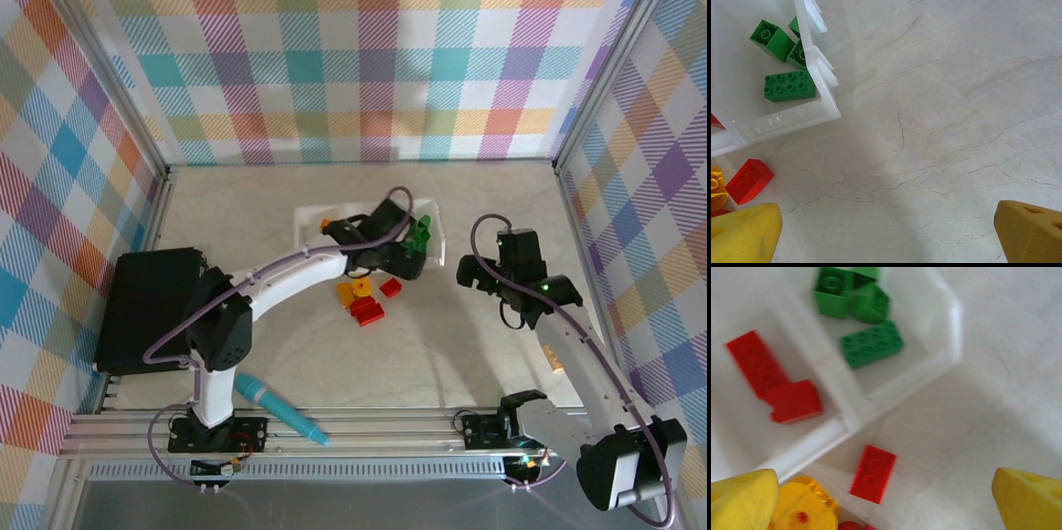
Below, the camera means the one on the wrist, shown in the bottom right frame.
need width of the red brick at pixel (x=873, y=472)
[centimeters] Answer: Around 3.1 cm.
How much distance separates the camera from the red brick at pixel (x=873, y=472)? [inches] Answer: Around 8.0 in.
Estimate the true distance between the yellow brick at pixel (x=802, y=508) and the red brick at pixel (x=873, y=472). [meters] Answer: Around 0.068 m.
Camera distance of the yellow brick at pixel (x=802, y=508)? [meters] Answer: Around 0.184 m.
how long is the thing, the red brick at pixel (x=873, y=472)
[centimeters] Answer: Around 4.7 cm.
